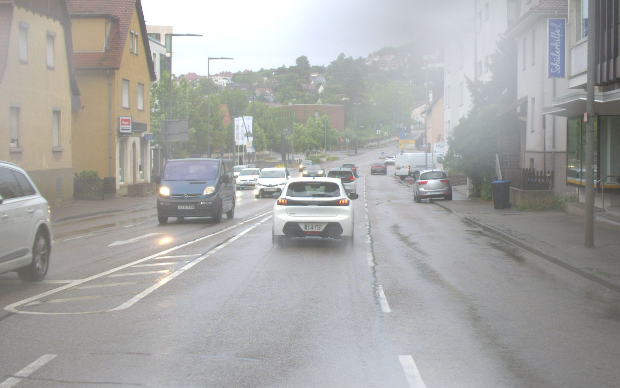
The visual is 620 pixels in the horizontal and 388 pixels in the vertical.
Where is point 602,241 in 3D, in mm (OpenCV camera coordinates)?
(6424, 1111, 24174)

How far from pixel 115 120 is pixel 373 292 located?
136 ft

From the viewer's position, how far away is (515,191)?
138 feet

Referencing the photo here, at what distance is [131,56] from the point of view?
5487cm

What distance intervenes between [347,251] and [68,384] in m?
13.6

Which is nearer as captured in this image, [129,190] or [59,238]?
[59,238]

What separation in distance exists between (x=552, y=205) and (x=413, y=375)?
108 ft

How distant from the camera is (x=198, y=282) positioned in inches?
626

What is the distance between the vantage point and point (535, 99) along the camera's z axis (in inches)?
1966

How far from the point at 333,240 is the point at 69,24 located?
2615cm

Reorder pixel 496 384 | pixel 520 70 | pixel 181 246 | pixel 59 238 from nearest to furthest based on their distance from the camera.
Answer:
pixel 496 384, pixel 59 238, pixel 181 246, pixel 520 70

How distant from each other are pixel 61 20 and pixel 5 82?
700cm

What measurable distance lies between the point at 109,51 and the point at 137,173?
21.5ft

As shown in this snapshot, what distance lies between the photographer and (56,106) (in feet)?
141

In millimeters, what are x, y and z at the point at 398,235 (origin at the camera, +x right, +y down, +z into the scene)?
(2311, 1154, 28263)

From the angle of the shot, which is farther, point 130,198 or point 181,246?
point 130,198

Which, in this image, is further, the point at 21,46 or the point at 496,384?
the point at 21,46

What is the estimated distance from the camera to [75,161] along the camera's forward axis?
45.5m

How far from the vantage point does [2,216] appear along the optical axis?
45.5 ft

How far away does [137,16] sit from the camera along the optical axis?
57227mm

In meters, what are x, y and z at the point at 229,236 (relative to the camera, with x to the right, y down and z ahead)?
(-1.93, 1.12, 27.26)

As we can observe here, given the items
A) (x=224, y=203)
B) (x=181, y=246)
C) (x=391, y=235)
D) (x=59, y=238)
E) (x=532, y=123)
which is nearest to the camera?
(x=59, y=238)

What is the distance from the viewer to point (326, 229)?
21.8 metres
